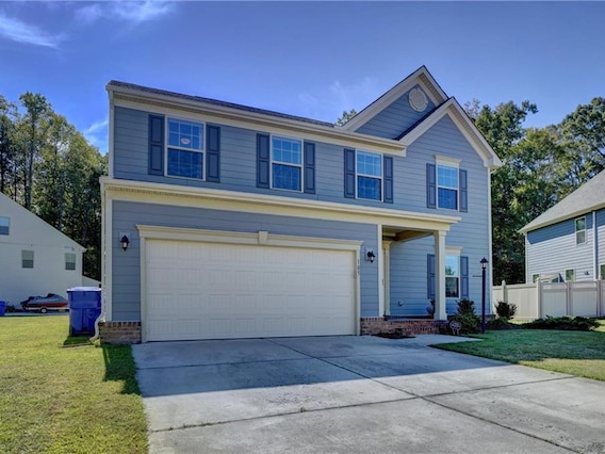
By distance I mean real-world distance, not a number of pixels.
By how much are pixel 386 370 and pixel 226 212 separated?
17.3ft

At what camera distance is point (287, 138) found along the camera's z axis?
1164 cm

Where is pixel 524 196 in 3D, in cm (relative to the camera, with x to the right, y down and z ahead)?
(1488, -205, 2932)

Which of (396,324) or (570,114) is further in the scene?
(570,114)

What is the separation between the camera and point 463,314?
12.8m

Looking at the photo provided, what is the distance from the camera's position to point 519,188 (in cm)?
2982

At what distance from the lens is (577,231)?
21.3 m

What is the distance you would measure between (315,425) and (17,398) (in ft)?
11.0

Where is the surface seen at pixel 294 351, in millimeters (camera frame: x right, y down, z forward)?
(-164, 2451, 8484)

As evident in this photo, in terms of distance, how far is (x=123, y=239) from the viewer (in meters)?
9.02

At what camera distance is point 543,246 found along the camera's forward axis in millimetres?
23948

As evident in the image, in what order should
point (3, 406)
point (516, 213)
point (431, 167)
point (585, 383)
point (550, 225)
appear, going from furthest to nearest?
1. point (516, 213)
2. point (550, 225)
3. point (431, 167)
4. point (585, 383)
5. point (3, 406)

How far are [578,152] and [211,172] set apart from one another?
31714 millimetres

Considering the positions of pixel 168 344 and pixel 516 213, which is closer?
pixel 168 344

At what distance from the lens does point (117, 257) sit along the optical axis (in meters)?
9.04

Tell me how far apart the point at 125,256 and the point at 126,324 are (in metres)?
1.44

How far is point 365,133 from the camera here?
42.7 ft

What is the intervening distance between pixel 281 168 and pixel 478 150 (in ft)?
25.1

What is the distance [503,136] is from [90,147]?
34.2 m

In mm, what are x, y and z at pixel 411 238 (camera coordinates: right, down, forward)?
(3419, 348, 13605)

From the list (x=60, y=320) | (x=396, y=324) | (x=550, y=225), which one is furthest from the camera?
(x=550, y=225)

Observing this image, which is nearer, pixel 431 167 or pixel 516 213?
pixel 431 167

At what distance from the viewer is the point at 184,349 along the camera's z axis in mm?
8397
